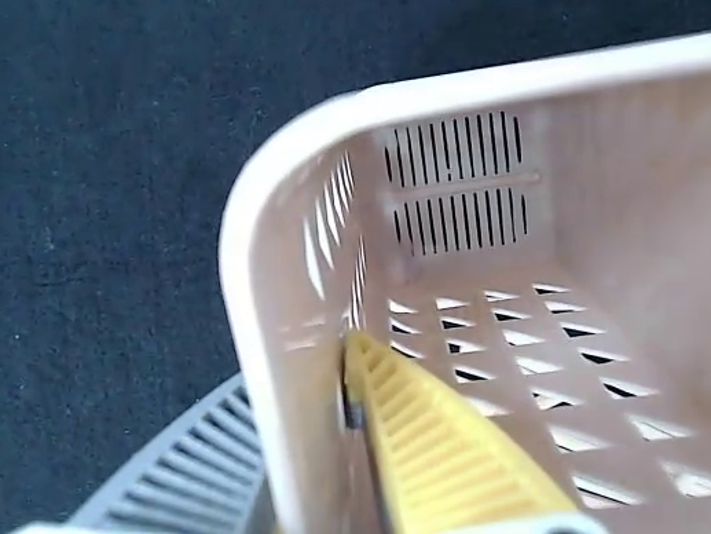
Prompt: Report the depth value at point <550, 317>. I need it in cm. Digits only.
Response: 25.2

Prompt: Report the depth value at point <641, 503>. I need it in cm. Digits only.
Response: 16.7

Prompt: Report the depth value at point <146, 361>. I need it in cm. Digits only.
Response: 35.5

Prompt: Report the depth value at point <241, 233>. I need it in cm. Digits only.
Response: 8.2

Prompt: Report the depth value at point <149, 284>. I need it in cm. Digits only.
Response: 34.2

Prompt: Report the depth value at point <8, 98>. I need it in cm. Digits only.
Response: 31.7

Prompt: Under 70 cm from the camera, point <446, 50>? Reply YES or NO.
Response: YES.

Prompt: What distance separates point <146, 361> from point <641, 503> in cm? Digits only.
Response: 26.9

